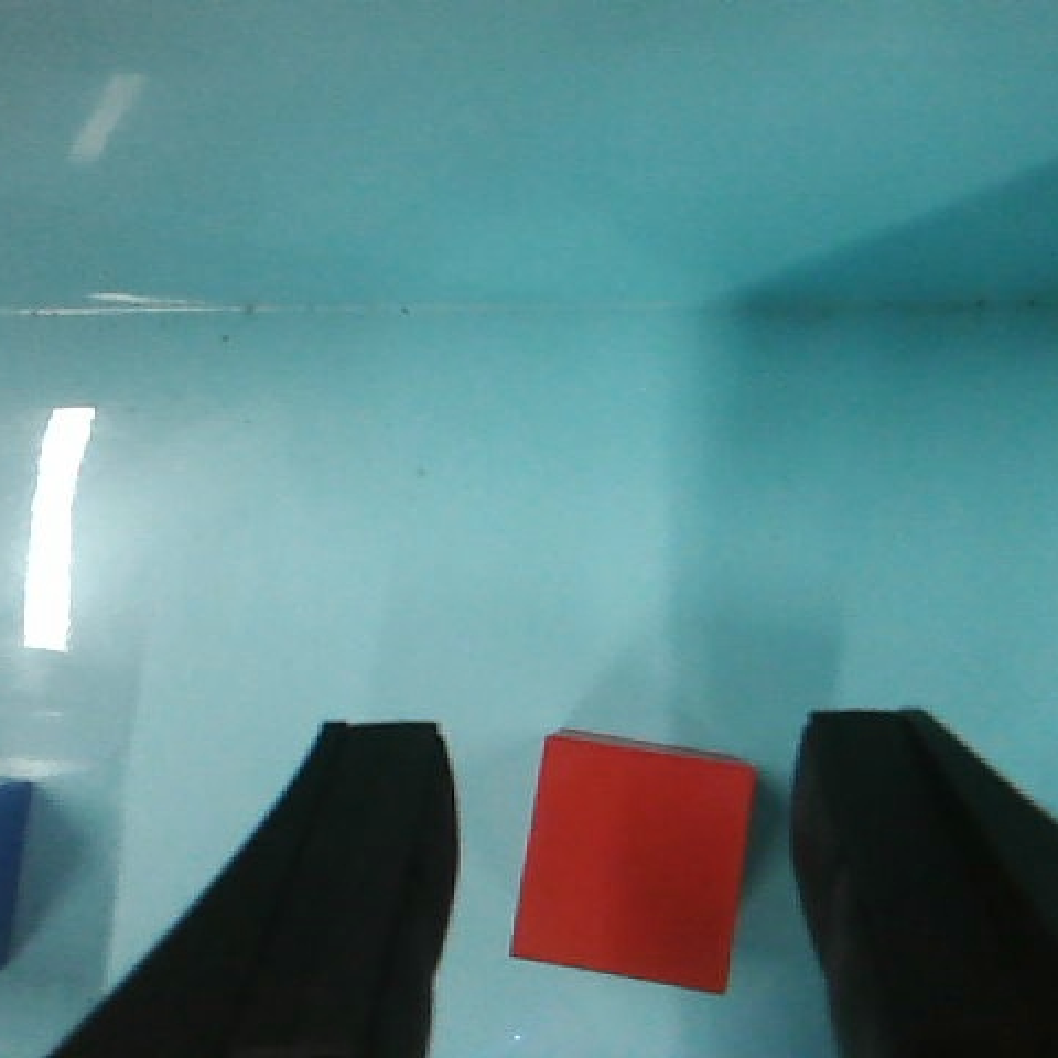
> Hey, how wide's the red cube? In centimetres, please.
3 centimetres
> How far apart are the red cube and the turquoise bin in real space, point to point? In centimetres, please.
10 centimetres
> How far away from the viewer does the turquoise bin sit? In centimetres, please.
17 centimetres
